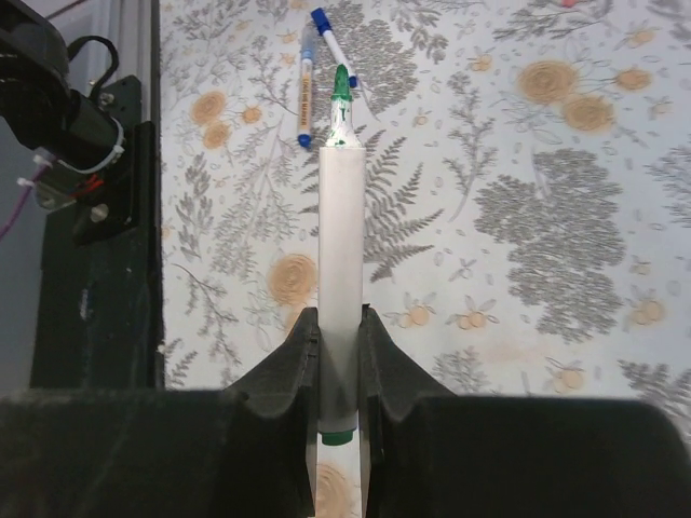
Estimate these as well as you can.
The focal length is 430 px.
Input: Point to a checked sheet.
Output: Not in this picture
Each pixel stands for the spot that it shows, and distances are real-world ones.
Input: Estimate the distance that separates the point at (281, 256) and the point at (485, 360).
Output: 16.5cm
